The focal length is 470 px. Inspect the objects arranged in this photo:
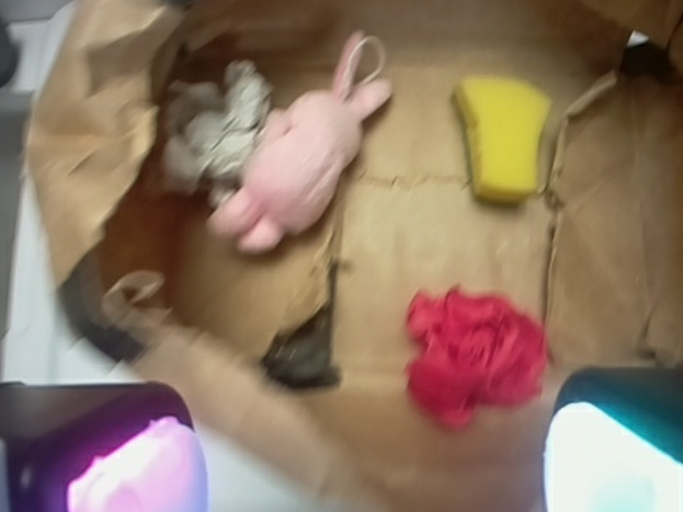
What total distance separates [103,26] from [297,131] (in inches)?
3.24

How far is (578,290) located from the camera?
0.734 ft

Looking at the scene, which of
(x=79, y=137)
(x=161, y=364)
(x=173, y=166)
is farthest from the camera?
(x=173, y=166)

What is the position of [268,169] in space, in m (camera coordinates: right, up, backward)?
(-0.030, 0.036, -0.195)

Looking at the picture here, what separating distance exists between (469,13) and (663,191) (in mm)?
134

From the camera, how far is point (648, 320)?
22.0cm

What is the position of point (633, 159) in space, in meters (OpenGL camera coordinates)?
(0.150, 0.050, -0.230)

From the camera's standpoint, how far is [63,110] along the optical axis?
0.472 feet

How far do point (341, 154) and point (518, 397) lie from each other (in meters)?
0.127

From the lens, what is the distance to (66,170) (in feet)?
0.436

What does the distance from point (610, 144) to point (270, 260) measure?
0.601 ft

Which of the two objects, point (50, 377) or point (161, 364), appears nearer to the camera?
point (161, 364)

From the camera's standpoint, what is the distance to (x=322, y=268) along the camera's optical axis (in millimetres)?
227

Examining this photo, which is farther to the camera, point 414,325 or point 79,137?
point 414,325

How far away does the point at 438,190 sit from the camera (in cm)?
23.4

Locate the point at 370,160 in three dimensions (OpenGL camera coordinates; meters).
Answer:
(0.014, 0.048, -0.238)

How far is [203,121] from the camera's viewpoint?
20.4 centimetres

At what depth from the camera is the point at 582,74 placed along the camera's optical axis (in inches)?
9.36

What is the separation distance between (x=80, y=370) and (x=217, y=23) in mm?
185

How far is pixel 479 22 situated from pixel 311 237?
0.142m

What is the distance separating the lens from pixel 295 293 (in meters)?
0.229

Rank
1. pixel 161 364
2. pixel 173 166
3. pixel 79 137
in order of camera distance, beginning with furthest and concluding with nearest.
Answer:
pixel 173 166 > pixel 79 137 > pixel 161 364
